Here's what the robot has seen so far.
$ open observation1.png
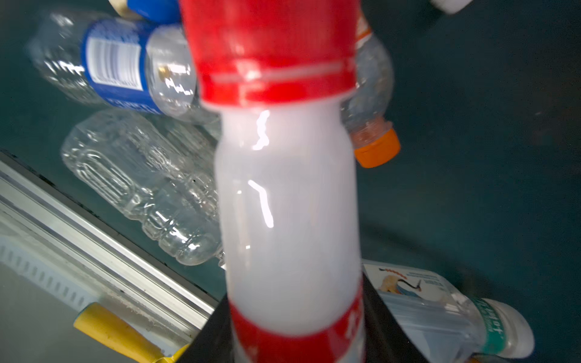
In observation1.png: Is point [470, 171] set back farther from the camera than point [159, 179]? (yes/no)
Yes.
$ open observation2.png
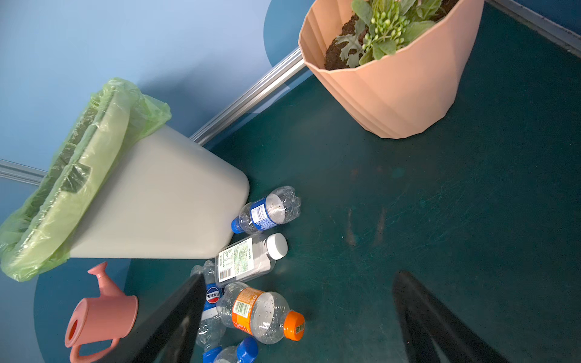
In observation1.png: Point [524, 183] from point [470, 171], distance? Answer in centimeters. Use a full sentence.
A string stretched from point [524, 183] to point [470, 171] would measure 4.6 centimeters.
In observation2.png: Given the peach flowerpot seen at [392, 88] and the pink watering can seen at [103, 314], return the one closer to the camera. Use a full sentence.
Comparing the peach flowerpot seen at [392, 88] with the pink watering can seen at [103, 314], the nearer to the camera is the peach flowerpot.
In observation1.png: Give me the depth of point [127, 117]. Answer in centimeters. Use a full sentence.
Relative to the camera, point [127, 117] sits at a depth of 15.5 centimeters.
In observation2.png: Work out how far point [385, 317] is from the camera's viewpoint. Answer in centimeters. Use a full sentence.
Relative to the camera, point [385, 317] sits at a depth of 26.2 centimeters.
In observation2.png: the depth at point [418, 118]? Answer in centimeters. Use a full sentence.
The picture puts point [418, 118] at a depth of 28.0 centimeters.
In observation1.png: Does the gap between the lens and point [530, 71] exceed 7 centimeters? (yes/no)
Yes.
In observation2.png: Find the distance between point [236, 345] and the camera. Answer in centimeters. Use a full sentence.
The camera sees point [236, 345] at a depth of 36.6 centimeters.
